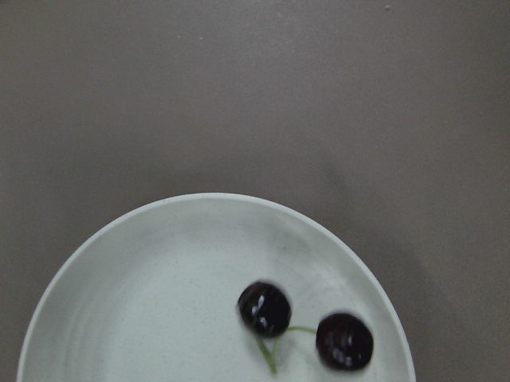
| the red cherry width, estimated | 3.0 cm. |
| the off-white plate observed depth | 20.5 cm. |
